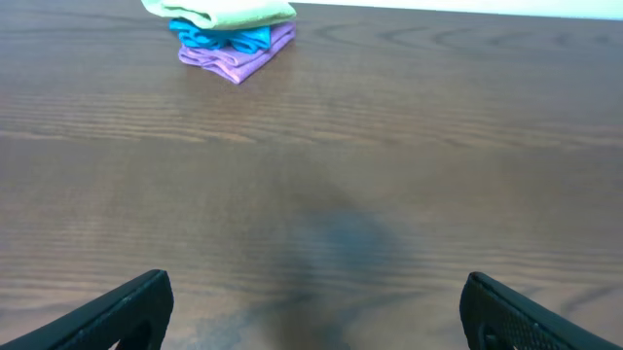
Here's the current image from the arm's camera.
### In three-dimensional space, how far apart are the point at <22, 129> and the point at <90, 208>?
A. 2.4 inches
B. 6.1 inches
C. 9.7 inches
D. 3.8 inches
B

### So how far away from us is the point at <560, 76> in this picture?
A. 44.0 inches
B. 9.2 inches
C. 20.1 inches
C

### Depth estimate for the point at <276, 275>, please.
A. 11.6 inches
B. 17.6 inches
A

